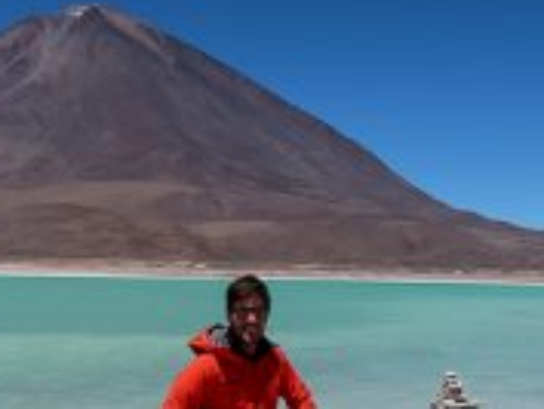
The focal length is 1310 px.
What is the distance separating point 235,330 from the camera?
605cm

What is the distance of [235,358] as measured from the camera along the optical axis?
609 cm

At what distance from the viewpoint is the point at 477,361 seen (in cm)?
2138

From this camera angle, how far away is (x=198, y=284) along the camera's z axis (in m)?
78.5

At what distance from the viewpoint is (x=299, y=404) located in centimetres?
630

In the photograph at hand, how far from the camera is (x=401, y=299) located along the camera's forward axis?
5715cm

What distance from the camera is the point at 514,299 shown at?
60718 millimetres
